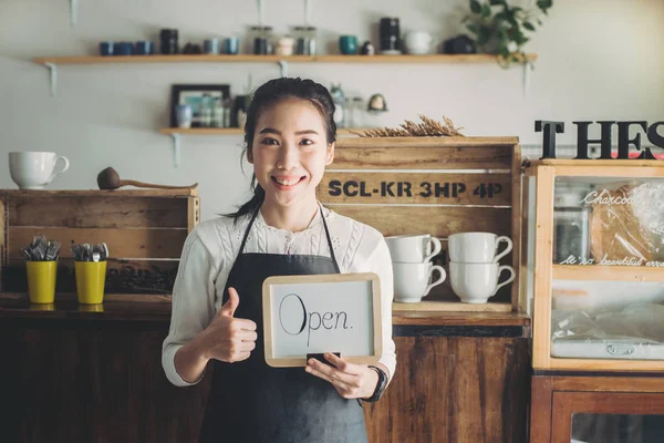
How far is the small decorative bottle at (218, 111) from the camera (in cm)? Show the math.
Edge pixels: (218, 98), (217, 127)
Real span ≈ 19.2 cm
Span in the image = √((218 - 217)² + (127 - 98)²) = 29 px
Focal length ≈ 680 px
Depth = focal length · real span / span in the image = 680 · 19.2 / 29 = 450.2 cm
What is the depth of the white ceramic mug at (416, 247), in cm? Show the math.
Edge pixels: (388, 249), (441, 247)
Real span ≈ 15.0 cm
Span in the image = √((441 - 388)² + (249 - 247)²) = 53 px
Depth = focal length · real span / span in the image = 680 · 15.0 / 53 = 192.5 cm
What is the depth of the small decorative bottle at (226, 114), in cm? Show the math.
Edge pixels: (227, 97), (227, 128)
Real span ≈ 19.7 cm
Span in the image = 128 - 97 = 31 px
Depth = focal length · real span / span in the image = 680 · 19.7 / 31 = 432.1 cm
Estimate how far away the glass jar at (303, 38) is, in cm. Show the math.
Edge pixels: (303, 25), (304, 55)
Real span ≈ 19.5 cm
Span in the image = √((304 - 303)² + (55 - 25)²) = 30 px
Depth = focal length · real span / span in the image = 680 · 19.5 / 30 = 442.0 cm
